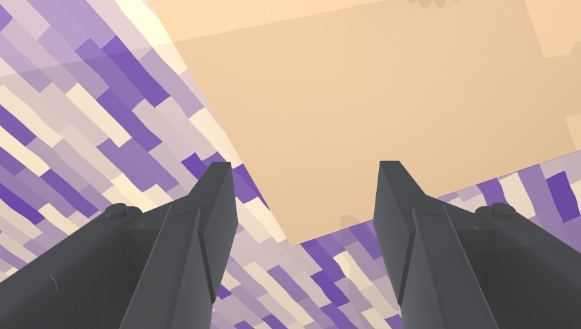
What's the distance between the spot at (530, 39) and the spot at (131, 189) (mm)? Format: JSON
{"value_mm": 192}
What's the distance between the spot at (377, 98) and the spot at (407, 72) (mm)? Format: JSON
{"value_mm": 16}
What's the distance between the spot at (190, 49) and the spot at (40, 226) (mm)? Format: JSON
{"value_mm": 135}
Guess how far the spot at (131, 189) is from the lens. (in mm) Format: JSON
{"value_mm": 172}
distance camera the spot at (407, 72)
(in mm) Format: JSON
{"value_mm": 140}
